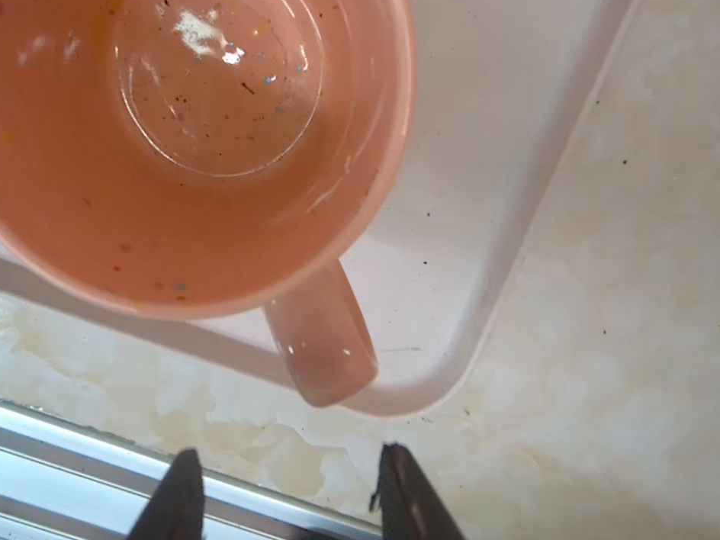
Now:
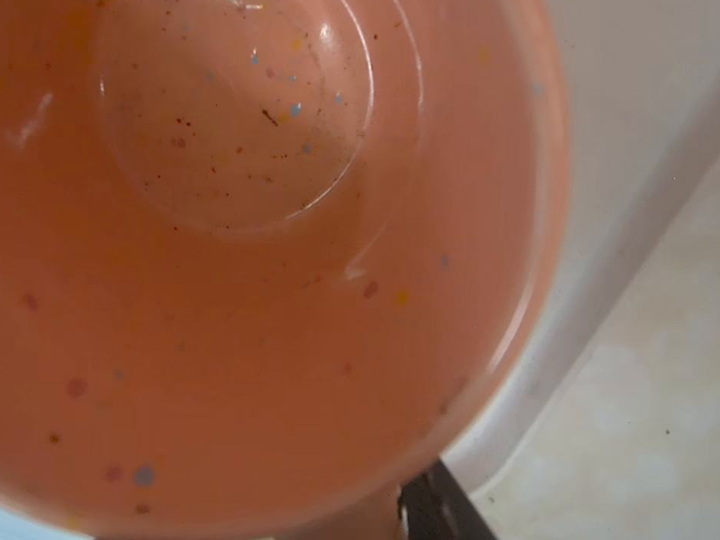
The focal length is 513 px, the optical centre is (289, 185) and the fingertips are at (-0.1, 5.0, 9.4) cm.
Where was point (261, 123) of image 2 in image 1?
[241, 94]
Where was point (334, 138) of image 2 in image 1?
[299, 99]
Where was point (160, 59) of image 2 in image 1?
[158, 52]
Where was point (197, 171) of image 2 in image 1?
[194, 138]
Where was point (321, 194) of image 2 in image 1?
[292, 143]
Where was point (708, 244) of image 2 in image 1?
[607, 164]
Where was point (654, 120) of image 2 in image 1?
[544, 67]
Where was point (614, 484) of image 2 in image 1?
[570, 385]
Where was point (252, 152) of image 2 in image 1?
[237, 117]
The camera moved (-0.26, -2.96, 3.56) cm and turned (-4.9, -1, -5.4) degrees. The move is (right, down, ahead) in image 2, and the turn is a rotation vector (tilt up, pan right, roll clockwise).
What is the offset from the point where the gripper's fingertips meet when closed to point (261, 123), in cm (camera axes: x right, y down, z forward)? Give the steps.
In image 1: (241, 94)
Lens distortion: small
Without the rotation = (241, 94) rotated by (4.9, 1, 5.4) degrees = (260, 44)
Disparity in y = 44 − 123 = -79 px
Pixels from centre = 44 − 185 = -141 px
Depth = (focal length × move down − pixels from centre × move ahead) / disparity = (513 × (-2.96) − (-141) × 3.56) / (-79) = (-1518.48 − (-501.96)) / (-79) = -1016.52 / (-79) = 12.9 cm
Right of the camera ≈ -0.7 cm
Down from the camera ≈ -1.4 cm
Offset = (right, down, depth) − fingertips = (-0.7, -1.4, 12.9) − (-0.1, 5.0, 9.4) = (-0.6, -6.4, 3.5) cm
If I closed now, would that point be between the fingertips? no
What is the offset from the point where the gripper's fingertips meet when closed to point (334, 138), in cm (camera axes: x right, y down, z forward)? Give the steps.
In image 1: (299, 99)
Lens distortion: small
Without the rotation = (299, 99) rotated by (4.9, 1, 5.4) degrees = (319, 55)
Disparity in y = 55 − 138 = -83 px
Pixels from centre = 55 − 185 = -130 px
Depth = (focal length × move down − pixels from centre × move ahead) / disparity = (513 × (-2.96) − (-130) × 3.56) / (-83) = (-1518.48 − (-462.8)) / (-83) = -1055.68 / (-83) = 12.7 cm
Right of the camera = (x − centre x) × depth / focal length = (334 − 289) × 12.7 / 513 = 1.1 cm
Down from the camera = (y − centre y) × depth / focal length = (138 − 185) × 12.7 / 513 = -1.2 cm
Offset = (right, down, depth) − fingertips = (1.1, -1.2, 12.7) − (-0.1, 5.0, 9.4) = (1.2, -6.2, 3.3) cm
If I closed now, would that point be between the fingertips? no
